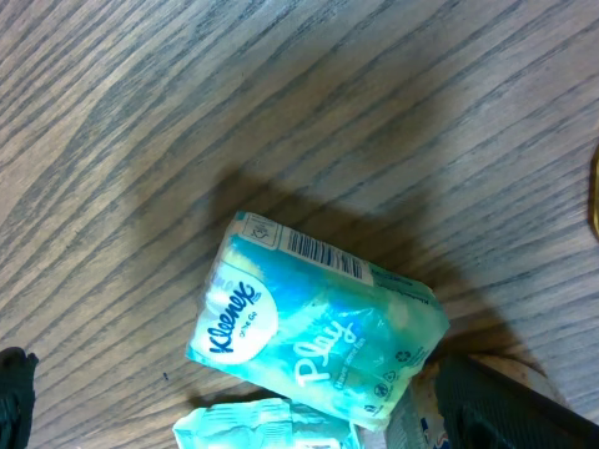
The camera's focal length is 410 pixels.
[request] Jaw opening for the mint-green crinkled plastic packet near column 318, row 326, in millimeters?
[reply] approximately 74 millimeters
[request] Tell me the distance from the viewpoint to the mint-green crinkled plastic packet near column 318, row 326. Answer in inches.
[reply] approximately 5.0 inches
